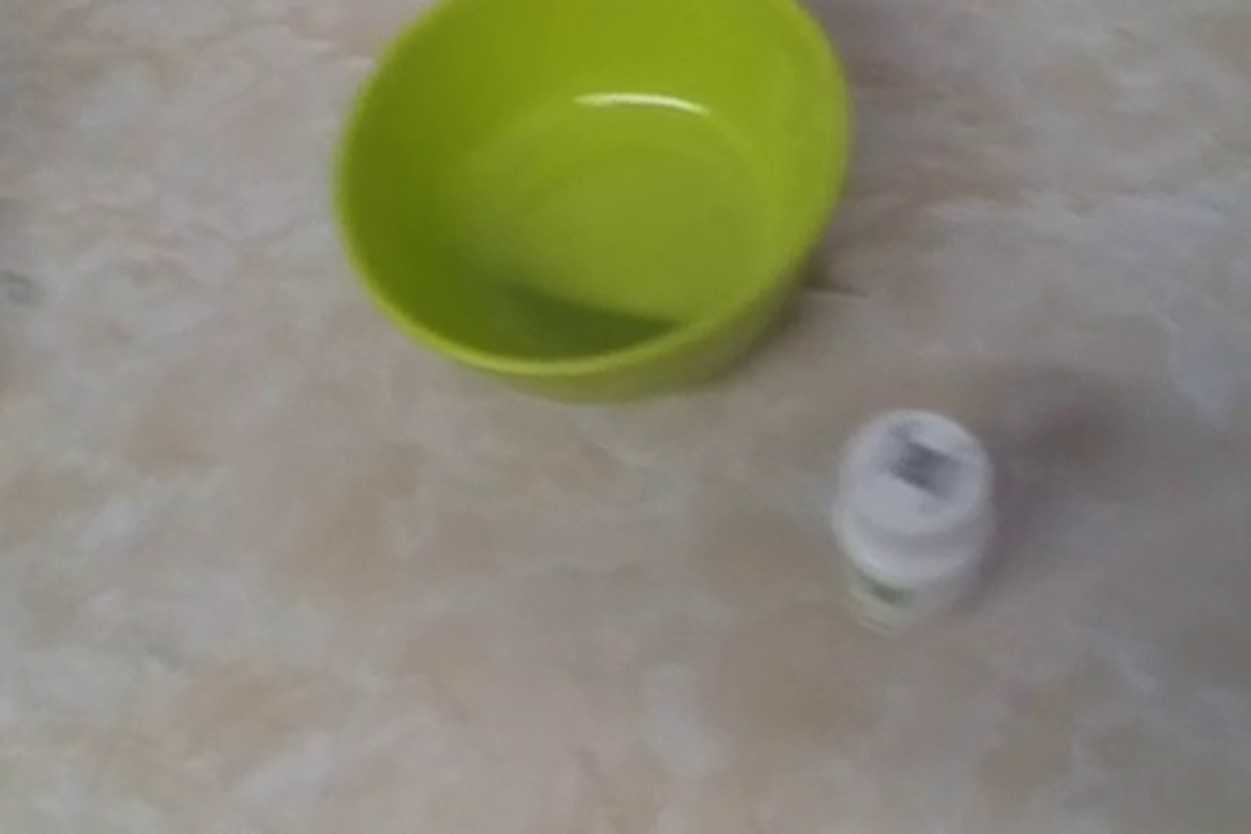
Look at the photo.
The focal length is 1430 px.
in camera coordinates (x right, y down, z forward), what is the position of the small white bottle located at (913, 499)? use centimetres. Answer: (5.4, 1.6, 25.3)
